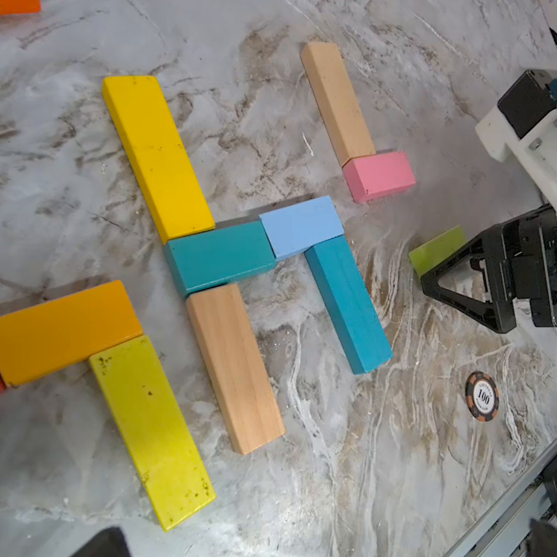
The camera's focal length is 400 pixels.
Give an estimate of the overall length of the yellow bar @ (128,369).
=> 3.5 inches.
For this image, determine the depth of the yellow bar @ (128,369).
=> 7.9 inches.
